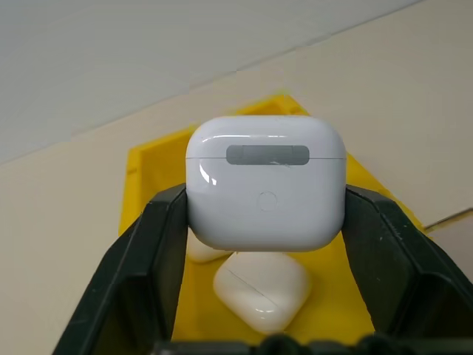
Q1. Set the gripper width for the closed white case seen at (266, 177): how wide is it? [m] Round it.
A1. 0.05 m

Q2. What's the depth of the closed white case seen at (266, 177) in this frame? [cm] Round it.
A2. 9 cm

